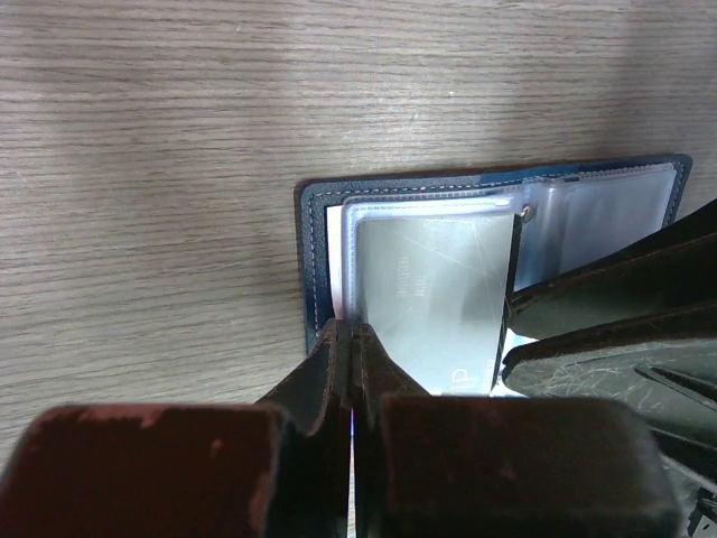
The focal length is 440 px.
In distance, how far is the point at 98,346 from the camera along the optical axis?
13.1 centimetres

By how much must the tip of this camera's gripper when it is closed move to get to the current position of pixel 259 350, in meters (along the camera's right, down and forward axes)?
(-0.031, 0.009, 0.000)

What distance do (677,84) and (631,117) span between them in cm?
2.1

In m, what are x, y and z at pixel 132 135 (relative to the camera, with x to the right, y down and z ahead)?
(-0.058, -0.035, 0.111)

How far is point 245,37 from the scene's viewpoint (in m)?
0.110

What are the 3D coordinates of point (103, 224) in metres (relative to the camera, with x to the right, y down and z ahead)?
(-0.069, -0.013, 0.118)

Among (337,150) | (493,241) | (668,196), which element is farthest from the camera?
(668,196)

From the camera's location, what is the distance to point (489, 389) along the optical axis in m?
0.177

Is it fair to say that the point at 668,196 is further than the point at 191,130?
Yes

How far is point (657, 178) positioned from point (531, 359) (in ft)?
0.322

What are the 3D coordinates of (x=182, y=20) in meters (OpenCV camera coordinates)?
(-0.043, -0.060, 0.105)

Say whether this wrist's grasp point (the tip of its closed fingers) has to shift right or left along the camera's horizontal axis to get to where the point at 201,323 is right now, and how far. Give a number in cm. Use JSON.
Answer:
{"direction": "left", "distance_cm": 4.7}

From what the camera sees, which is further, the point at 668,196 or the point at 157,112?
the point at 668,196

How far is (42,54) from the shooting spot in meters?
0.099

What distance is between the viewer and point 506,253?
6.09 inches

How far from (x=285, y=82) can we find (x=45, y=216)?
72mm

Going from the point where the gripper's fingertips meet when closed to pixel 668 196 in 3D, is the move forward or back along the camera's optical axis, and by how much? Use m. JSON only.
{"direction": "forward", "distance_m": 0.025}

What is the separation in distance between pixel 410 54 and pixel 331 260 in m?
0.065

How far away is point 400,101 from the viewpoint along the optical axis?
130 mm

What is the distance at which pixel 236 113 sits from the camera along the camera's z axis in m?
0.117

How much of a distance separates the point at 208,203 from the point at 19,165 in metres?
0.045

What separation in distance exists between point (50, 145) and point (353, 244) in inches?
3.31

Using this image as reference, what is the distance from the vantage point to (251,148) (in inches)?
4.81

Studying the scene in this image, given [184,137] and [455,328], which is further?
[455,328]

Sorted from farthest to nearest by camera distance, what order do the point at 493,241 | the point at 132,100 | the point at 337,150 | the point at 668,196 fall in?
the point at 668,196 > the point at 493,241 > the point at 337,150 > the point at 132,100

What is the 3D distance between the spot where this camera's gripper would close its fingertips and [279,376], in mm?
33

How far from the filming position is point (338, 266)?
14.2cm
